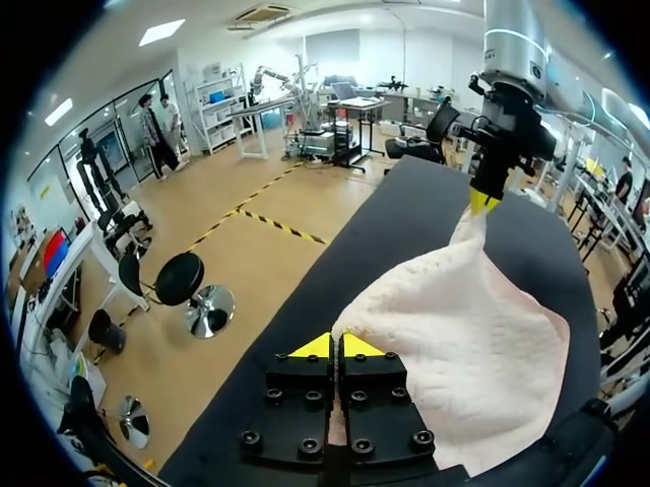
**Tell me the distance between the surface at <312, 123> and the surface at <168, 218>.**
2.11 m.

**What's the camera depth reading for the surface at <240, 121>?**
3.41 m.

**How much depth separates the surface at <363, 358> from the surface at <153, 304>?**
1.09 m.

